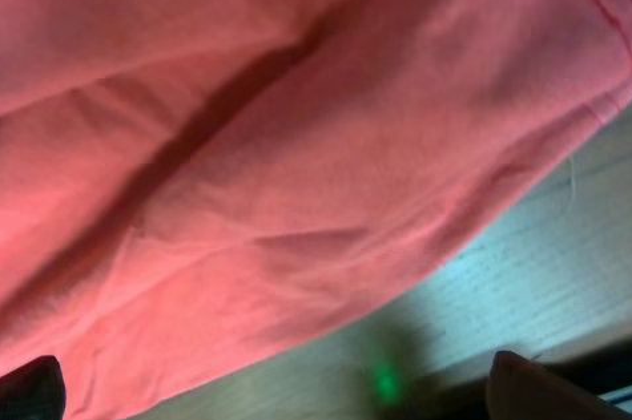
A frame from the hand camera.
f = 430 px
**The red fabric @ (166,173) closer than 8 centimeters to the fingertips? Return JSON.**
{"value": false}

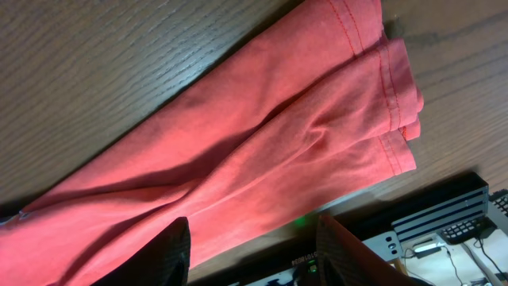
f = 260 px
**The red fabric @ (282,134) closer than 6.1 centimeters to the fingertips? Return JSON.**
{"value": false}

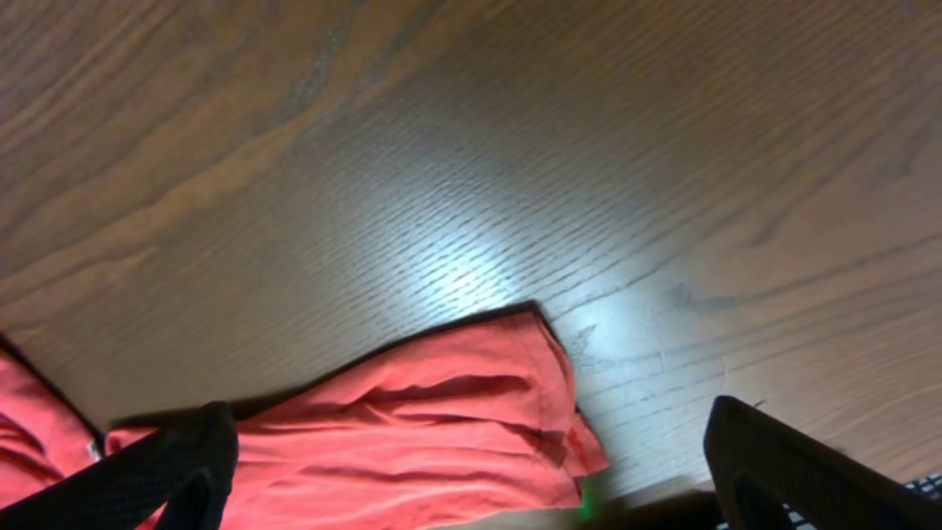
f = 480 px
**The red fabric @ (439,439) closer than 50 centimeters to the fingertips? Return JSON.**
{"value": true}

